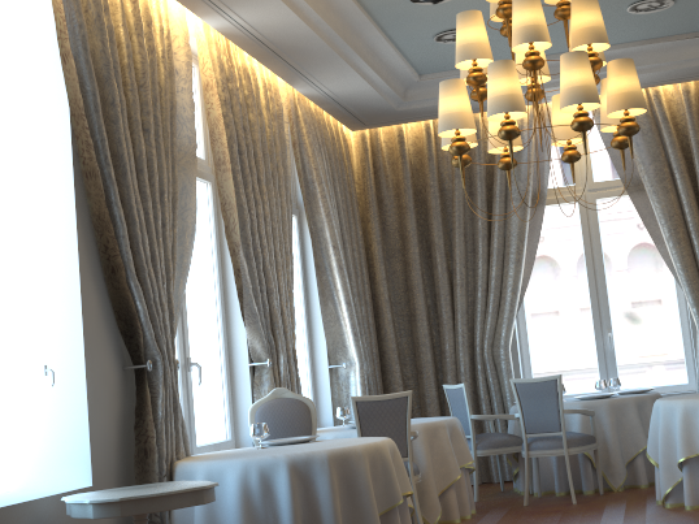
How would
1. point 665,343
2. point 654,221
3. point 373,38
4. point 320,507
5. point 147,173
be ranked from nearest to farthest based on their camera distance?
point 320,507
point 147,173
point 373,38
point 654,221
point 665,343

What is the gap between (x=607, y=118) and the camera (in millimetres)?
7867

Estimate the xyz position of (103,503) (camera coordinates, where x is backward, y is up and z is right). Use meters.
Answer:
(-5.75, -1.19, -1.21)

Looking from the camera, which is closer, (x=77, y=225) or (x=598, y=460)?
(x=77, y=225)

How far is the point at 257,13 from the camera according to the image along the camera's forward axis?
8.76 m

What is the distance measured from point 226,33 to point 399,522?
13.7 ft

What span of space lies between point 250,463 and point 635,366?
43.0 ft

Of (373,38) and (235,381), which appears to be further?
(373,38)

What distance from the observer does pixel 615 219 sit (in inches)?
752

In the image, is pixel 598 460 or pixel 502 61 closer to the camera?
pixel 502 61

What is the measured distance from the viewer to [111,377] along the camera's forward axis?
714 cm

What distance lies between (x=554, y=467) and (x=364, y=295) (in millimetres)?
2893

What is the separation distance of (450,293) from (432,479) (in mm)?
3689

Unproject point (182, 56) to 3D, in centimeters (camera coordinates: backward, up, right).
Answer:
(-868, 155, -126)

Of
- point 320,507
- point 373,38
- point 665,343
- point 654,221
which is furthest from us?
point 665,343

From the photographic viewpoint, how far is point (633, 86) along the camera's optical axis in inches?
291

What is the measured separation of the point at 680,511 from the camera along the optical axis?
880 cm

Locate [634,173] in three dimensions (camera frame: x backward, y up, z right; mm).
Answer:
(-12524, 968, 3126)

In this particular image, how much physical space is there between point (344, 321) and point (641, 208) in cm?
351

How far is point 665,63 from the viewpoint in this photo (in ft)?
38.1

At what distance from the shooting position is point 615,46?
1150cm

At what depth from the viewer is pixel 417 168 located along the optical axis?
519 inches

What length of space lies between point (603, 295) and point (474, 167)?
2020 millimetres
